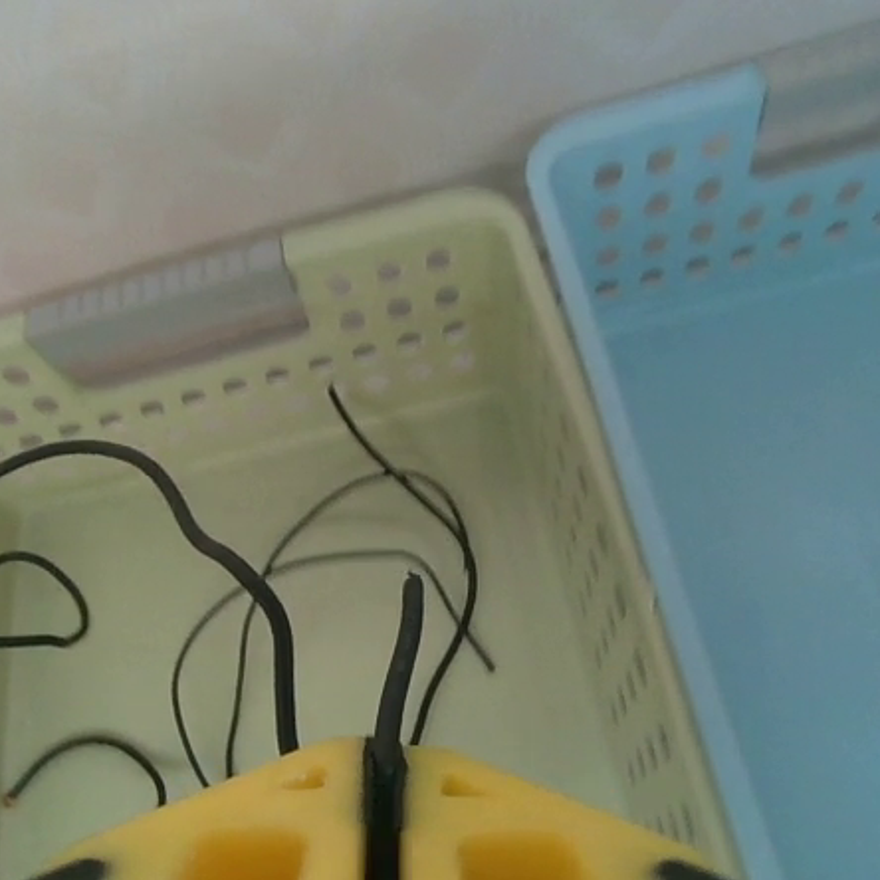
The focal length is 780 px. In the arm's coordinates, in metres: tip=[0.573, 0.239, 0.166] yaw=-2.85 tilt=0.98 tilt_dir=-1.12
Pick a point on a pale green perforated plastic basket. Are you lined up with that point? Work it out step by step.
Pale green perforated plastic basket: pixel (579, 397)
Spot straight below the gripper: (508, 853)
Offset right in the image: about 0.031 m
Offset up in the image: about 0.091 m
Image right, in the arm's axes = (cos(yaw), sin(yaw)) = (cos(-2.85), sin(-2.85)) = (-0.958, -0.287)
Image up, in the arm's axes = (-sin(yaw), cos(yaw)) = (0.287, -0.958)
Move = offset right * image right + offset up * image up = 0.031 * (-0.958, -0.287) + 0.091 * (0.287, -0.958) = (-0.004, -0.096) m
Goal = tip + move = (0.573, 0.239) + (-0.004, -0.096) = (0.569, 0.143) m
Distance to move = sqrt((-0.004)^2 + (-0.096)^2) = 0.096 m
Lined up (within 0.02 m)? 0.096 >= 0.02, so no
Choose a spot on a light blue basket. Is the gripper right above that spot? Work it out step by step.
Light blue basket: pixel (698, 219)
Spot straight below the gripper: (508, 853)
Offset right in the image: about 0.075 m
Offset up in the image: about 0.166 m
Image right, in the arm's axes = (cos(yaw), sin(yaw)) = (cos(-2.85), sin(-2.85)) = (-0.958, -0.287)
Image up, in the arm's axes = (-sin(yaw), cos(yaw)) = (0.287, -0.958)
Move = offset right * image right + offset up * image up = 0.075 * (-0.958, -0.287) + 0.166 * (0.287, -0.958) = (-0.024, -0.181) m
Goal = tip + move = (0.573, 0.239) + (-0.024, -0.181) = (0.549, 0.058) m
Distance to move = sqrt((-0.024)^2 + (-0.181)^2) = 0.183 m
Lined up (within 0.02 m)? 0.183 >= 0.02, so no
